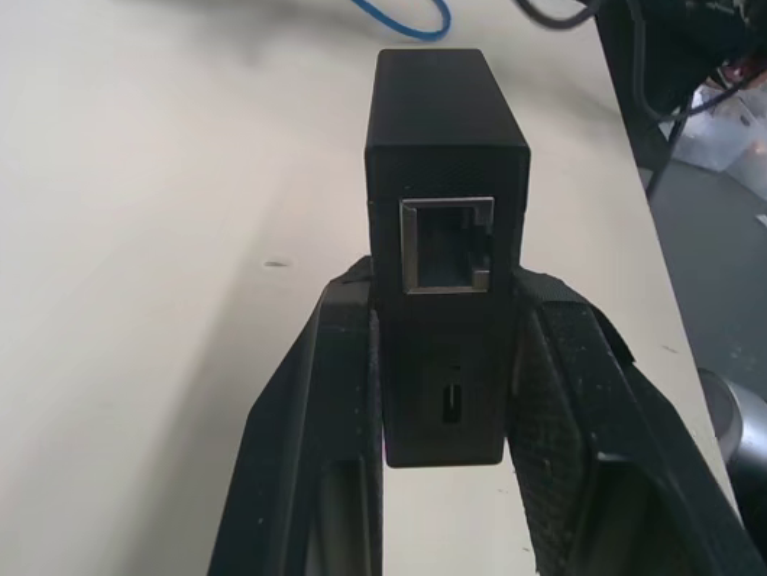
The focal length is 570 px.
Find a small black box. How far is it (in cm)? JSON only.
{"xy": [446, 152], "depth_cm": 7.5}
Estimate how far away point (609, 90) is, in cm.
42.8
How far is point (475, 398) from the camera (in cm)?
8.7
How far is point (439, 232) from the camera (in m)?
0.078
